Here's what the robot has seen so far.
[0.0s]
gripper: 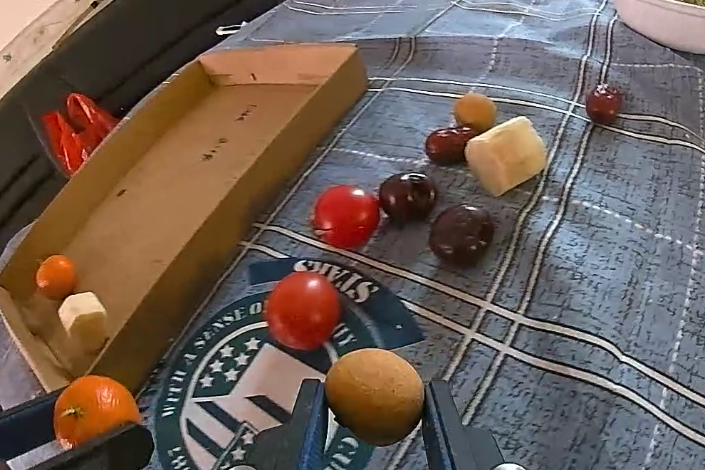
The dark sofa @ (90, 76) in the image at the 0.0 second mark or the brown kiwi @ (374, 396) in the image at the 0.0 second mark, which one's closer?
brown kiwi

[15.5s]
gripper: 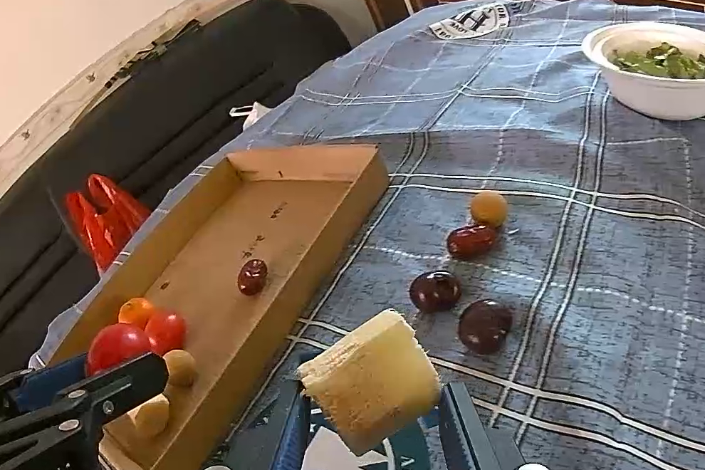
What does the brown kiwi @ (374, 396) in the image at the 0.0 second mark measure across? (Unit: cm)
2.8

